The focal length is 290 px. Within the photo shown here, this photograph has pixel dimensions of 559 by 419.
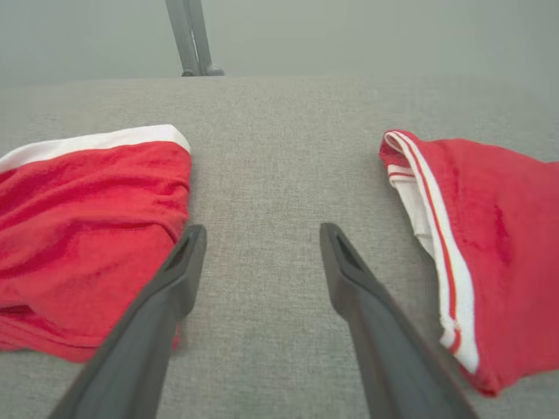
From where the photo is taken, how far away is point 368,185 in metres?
0.234

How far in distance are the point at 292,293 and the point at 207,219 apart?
82 millimetres

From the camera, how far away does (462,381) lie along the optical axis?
15.3 cm

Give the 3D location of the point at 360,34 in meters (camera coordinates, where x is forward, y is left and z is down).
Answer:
(0.629, -0.175, -0.379)

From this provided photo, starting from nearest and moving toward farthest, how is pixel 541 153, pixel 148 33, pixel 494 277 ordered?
pixel 494 277 < pixel 541 153 < pixel 148 33

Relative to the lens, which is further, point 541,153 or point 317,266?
point 541,153

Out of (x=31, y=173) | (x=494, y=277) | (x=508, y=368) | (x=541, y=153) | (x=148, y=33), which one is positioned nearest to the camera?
(x=508, y=368)

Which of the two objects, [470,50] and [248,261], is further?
[470,50]

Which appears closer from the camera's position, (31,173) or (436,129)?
(31,173)

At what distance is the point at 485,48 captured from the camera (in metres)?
0.647

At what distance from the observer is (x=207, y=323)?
0.167 meters

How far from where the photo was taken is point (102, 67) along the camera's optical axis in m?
0.661

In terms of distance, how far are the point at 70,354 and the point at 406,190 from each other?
0.231 meters

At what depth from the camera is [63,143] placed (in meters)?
0.204

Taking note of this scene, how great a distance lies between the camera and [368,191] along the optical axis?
0.230 metres

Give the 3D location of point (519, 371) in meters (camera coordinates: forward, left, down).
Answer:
(0.140, -0.113, 0.077)

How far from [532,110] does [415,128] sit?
15.5 cm

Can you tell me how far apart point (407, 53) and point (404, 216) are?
599 mm

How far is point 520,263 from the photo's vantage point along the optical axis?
0.538 ft

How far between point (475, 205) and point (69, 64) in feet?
2.878

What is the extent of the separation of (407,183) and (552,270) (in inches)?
3.55

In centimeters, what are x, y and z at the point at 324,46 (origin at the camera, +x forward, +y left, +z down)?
(64.6, -9.9, -36.6)

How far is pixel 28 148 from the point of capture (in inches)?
7.54
